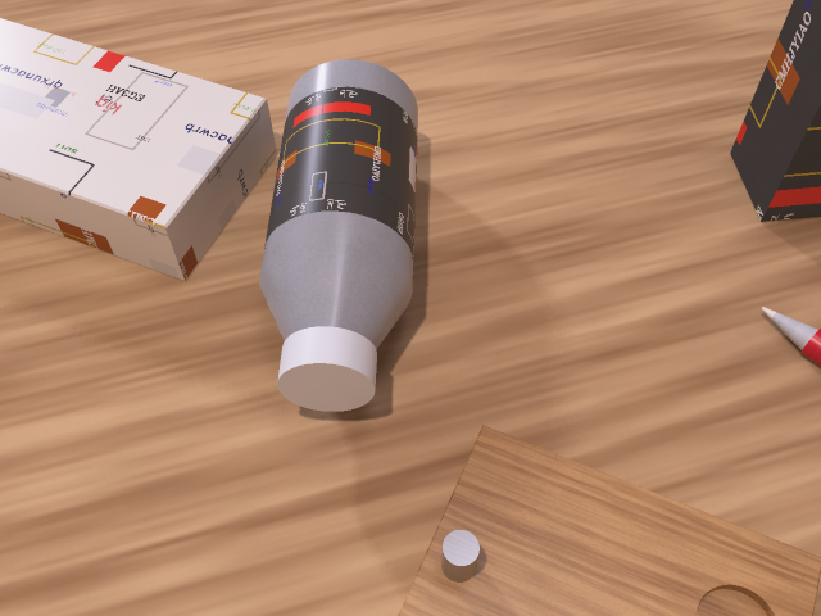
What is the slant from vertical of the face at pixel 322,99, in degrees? 71
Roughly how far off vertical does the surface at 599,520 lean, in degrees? 90
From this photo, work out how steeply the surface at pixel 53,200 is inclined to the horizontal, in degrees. 90
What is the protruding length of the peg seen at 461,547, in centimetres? 1.5
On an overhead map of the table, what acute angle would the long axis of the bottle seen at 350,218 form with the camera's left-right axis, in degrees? 88
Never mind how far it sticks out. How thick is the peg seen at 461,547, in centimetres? 1.0
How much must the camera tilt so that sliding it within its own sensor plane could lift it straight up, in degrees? 55
